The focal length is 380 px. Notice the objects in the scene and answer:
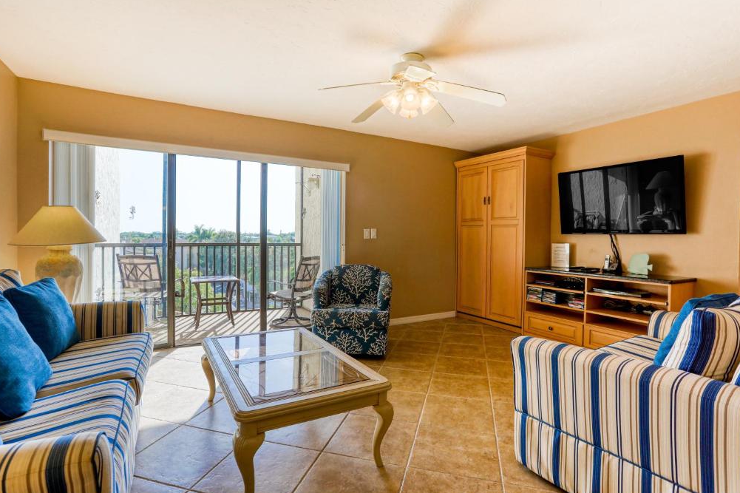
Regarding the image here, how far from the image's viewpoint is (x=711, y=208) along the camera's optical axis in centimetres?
322

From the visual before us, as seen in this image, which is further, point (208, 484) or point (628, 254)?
point (628, 254)

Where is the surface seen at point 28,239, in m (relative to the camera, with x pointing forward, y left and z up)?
(2.39, 2.17, 0.04)

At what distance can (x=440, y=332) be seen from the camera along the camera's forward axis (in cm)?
433

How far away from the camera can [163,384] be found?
2.75 m

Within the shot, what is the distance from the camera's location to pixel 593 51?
7.93 feet

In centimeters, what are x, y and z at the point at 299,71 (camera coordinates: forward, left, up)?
(276, 52, 128)

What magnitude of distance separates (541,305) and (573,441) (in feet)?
9.74

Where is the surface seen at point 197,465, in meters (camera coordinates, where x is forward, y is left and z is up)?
(1.82, 0.84, -1.06)

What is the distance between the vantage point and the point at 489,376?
3.01m

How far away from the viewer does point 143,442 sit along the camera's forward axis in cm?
200

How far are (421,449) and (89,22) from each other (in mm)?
3019

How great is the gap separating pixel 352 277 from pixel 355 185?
3.67 feet

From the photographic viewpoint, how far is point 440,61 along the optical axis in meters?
2.58

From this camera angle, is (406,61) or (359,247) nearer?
(406,61)

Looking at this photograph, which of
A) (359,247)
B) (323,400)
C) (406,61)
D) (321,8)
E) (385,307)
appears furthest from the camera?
(359,247)

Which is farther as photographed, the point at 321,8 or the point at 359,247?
the point at 359,247

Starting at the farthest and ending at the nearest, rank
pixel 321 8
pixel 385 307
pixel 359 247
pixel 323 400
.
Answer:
pixel 359 247, pixel 385 307, pixel 321 8, pixel 323 400

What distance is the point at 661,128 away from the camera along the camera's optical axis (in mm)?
3525

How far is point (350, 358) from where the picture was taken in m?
2.12

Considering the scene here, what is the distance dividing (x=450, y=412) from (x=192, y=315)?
9.97 ft

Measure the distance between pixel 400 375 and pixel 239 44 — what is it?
2629mm

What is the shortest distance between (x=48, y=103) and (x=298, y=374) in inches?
121
